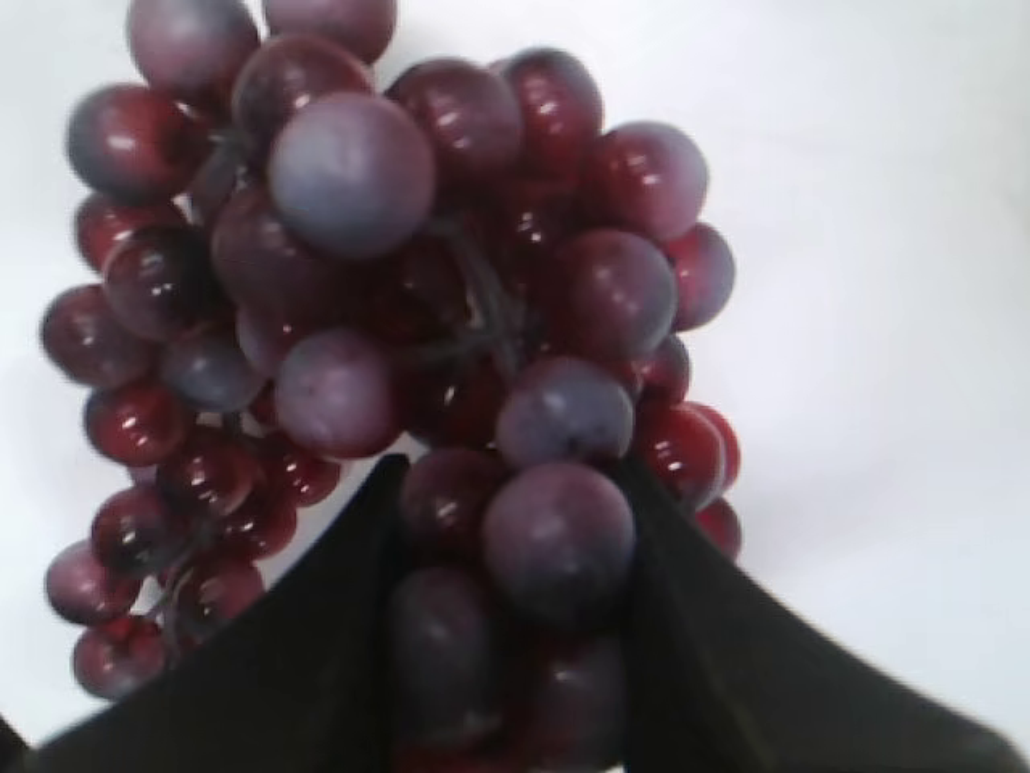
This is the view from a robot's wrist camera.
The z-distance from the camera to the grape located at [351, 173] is 8.9 centimeters.
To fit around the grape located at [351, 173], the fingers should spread 1.8 centimeters.
